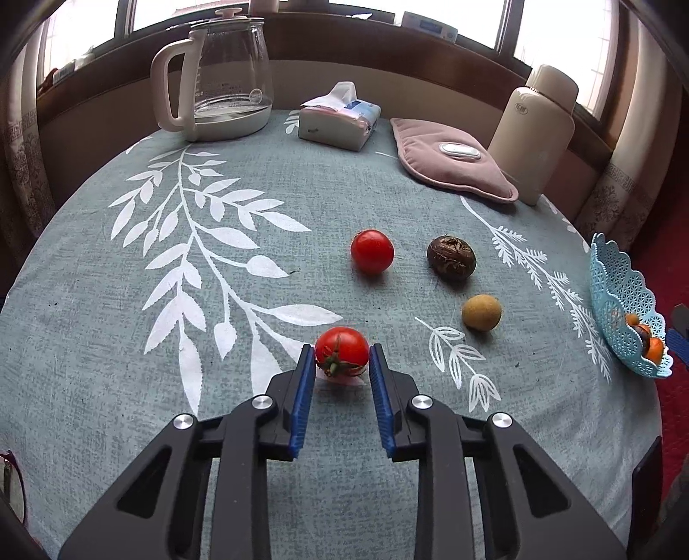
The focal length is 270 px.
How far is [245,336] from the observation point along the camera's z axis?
5.40 inches

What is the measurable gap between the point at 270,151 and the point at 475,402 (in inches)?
12.42

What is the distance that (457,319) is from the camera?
170 millimetres

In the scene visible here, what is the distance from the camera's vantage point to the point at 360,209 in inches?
9.02

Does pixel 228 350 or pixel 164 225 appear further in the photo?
pixel 164 225

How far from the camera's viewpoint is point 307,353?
113 mm

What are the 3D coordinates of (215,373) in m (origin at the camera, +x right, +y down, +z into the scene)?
(-0.065, 0.046, 0.121)

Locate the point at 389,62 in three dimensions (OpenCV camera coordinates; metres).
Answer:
(0.098, -0.455, 0.397)

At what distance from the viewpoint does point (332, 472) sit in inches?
3.91

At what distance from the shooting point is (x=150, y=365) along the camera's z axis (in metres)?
0.113

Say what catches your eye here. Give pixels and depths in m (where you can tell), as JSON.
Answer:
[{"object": "red tomato", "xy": [341, 350], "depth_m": 0.119}, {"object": "tissue pack", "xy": [340, 116], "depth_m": 0.289}, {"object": "small tan fruit", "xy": [481, 312], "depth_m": 0.155}, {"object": "glass kettle", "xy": [224, 78]}, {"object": "dark wrinkled fruit", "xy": [451, 257], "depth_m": 0.181}, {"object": "cream thermos", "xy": [536, 129], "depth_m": 0.263}]

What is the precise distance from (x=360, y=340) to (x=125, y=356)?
135mm

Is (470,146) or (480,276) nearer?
(480,276)

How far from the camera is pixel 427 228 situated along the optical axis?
0.231 m

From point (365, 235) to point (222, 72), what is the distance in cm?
33.7

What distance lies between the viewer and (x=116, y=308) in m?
0.127

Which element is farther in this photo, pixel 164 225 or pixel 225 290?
pixel 164 225

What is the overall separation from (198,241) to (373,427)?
6.71 inches
